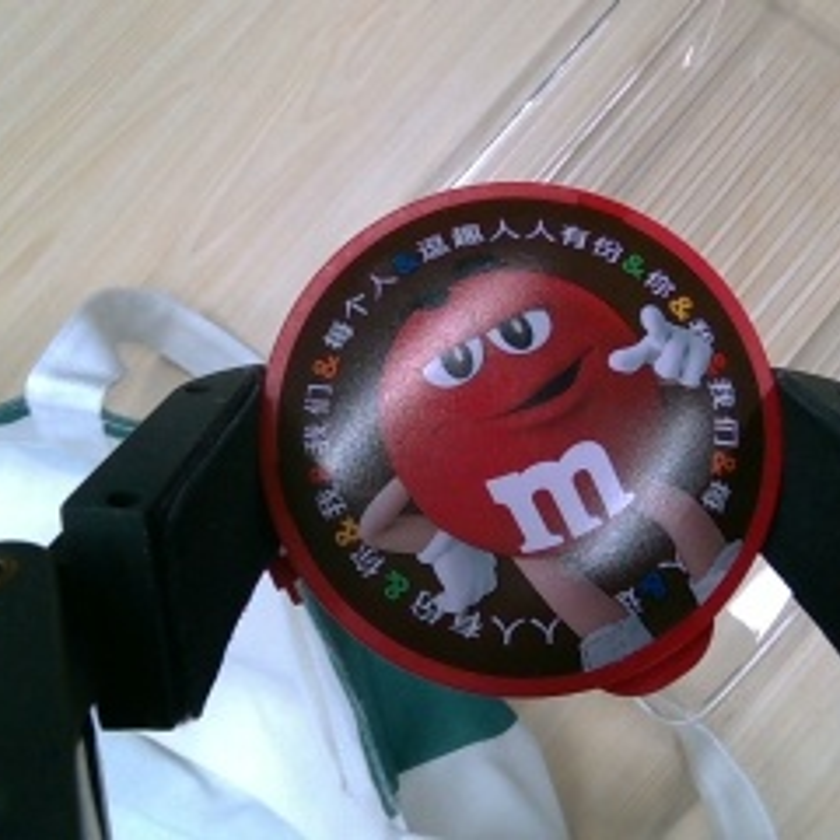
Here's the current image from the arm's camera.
Quick check: width of the round red candy tin? In meters, please. Roughly is fine.
around 0.06m
Give me the depth of the round red candy tin. In meters, please. Roughly is fine.
around 0.09m
